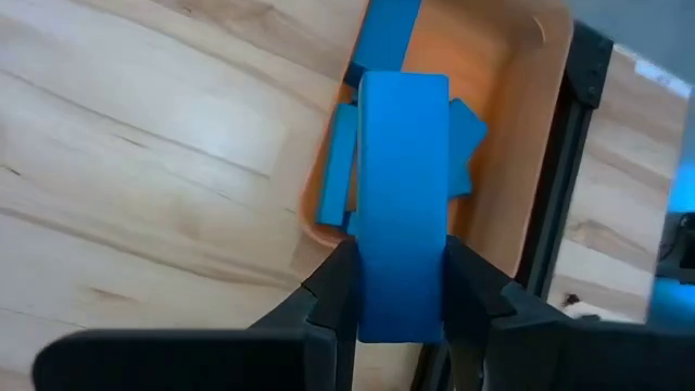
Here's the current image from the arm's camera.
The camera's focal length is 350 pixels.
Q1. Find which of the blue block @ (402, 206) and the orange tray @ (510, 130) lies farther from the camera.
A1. The farther one is the orange tray.

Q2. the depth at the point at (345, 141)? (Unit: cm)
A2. Roughly 21.7 cm from the viewpoint.

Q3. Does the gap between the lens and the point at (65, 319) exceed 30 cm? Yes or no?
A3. no

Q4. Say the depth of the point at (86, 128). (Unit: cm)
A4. The depth is 20.7 cm.

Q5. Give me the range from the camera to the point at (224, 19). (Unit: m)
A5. Roughly 0.232 m.

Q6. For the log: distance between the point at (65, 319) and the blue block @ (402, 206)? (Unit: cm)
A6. I'd say 21.4 cm.

